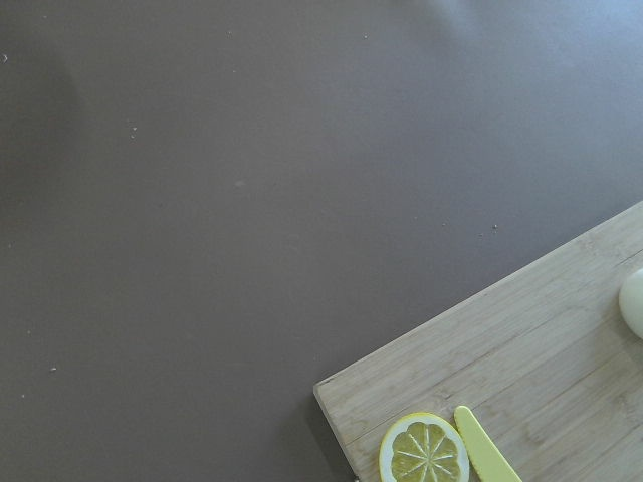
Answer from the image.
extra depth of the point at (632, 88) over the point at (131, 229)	13 cm
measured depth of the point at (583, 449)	32 cm
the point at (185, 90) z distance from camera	39 cm
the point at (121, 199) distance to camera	35 cm
